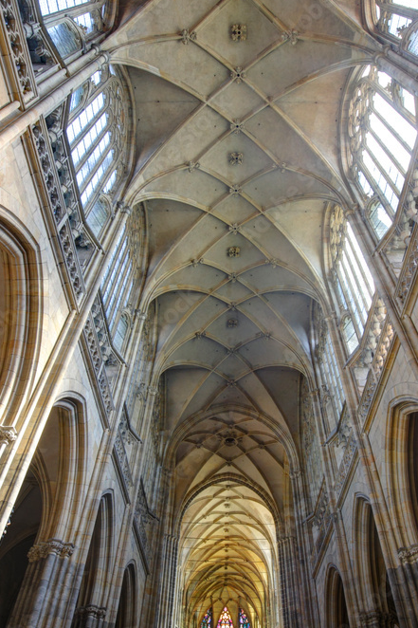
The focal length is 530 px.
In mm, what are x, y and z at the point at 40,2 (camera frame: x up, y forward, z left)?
(5914, 10602, 3207)

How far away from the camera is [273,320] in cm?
2156

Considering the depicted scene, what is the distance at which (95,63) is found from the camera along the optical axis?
1186 cm

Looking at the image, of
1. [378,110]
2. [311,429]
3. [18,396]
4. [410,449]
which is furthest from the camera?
[311,429]

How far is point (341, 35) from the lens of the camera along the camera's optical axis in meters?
14.1

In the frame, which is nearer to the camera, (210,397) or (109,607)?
(109,607)

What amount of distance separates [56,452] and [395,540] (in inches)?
299

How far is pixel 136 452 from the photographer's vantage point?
16.4m

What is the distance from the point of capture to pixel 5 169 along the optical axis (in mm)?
8296

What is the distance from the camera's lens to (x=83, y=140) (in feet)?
43.1

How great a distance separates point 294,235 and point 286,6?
6.86 metres

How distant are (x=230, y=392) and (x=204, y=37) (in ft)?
48.6

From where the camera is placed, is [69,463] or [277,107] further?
[277,107]

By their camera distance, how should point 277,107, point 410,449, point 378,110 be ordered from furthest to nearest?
point 277,107 → point 378,110 → point 410,449

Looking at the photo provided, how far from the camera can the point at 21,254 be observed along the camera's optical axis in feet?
30.2

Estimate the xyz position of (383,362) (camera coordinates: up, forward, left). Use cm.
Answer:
(-112, 1180, -395)

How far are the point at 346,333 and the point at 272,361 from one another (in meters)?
7.01

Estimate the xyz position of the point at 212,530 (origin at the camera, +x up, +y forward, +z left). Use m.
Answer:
(-14.61, 34.79, -0.26)

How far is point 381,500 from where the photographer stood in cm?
1099

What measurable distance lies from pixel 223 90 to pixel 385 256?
7.52 metres

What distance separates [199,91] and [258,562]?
106 feet

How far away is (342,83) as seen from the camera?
15.7m
